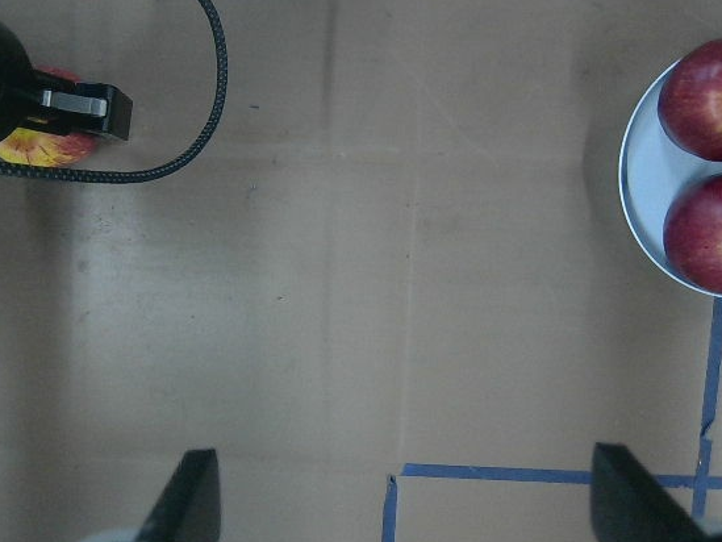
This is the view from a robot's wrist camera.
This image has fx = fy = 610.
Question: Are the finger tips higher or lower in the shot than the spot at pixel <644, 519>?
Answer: Higher.

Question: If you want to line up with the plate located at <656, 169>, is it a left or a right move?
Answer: Right.

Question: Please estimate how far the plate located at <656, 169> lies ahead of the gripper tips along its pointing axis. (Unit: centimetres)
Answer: ~29.0 centimetres.

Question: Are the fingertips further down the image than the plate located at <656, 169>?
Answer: Yes.

